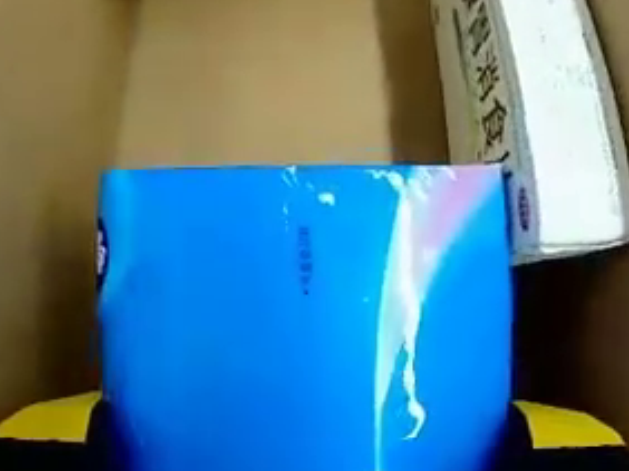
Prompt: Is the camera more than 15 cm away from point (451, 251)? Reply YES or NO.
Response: NO

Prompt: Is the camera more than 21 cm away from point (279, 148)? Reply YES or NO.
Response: NO

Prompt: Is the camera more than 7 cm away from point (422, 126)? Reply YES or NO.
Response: YES

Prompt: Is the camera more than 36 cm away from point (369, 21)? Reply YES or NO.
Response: NO

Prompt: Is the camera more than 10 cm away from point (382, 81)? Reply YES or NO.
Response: YES

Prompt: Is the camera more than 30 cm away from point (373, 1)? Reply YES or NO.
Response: NO

